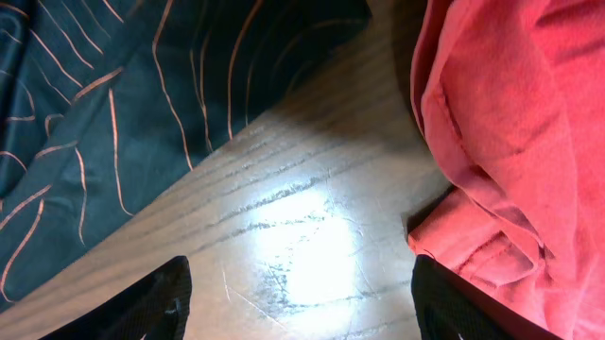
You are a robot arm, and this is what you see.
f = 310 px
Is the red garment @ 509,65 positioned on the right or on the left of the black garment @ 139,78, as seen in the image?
right
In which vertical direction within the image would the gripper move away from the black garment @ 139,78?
down
